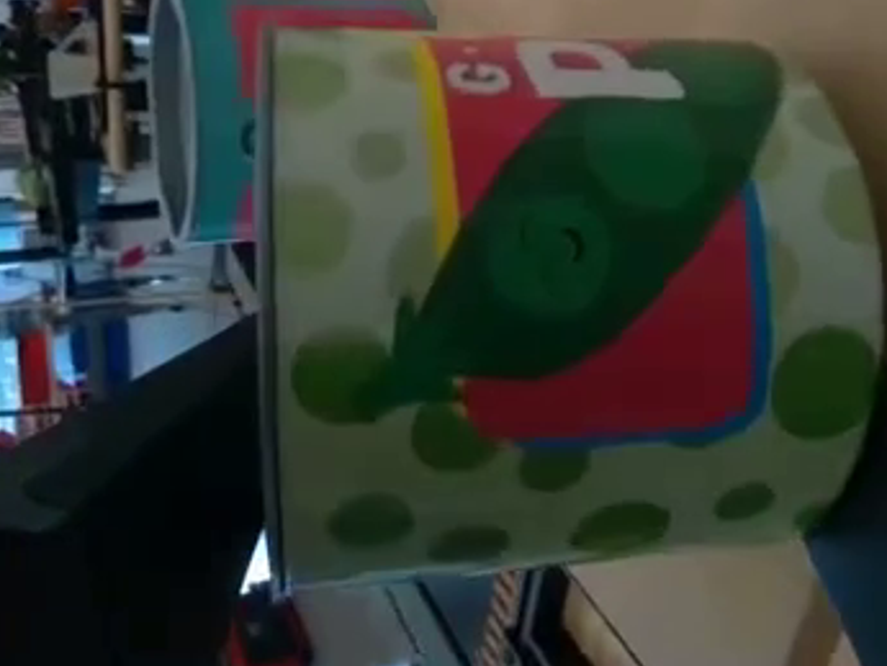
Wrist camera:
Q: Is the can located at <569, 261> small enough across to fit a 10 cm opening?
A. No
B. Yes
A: B
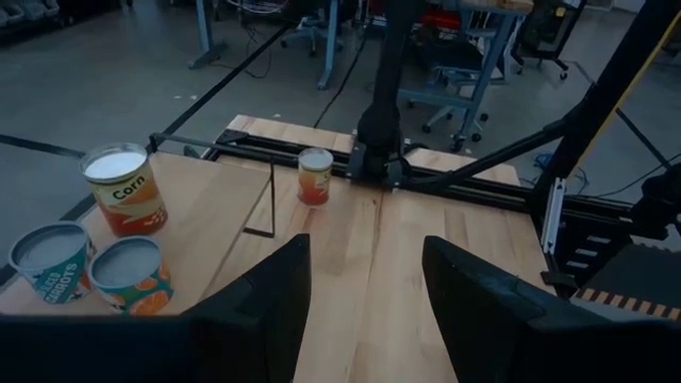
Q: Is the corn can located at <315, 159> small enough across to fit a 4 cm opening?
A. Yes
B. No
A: B
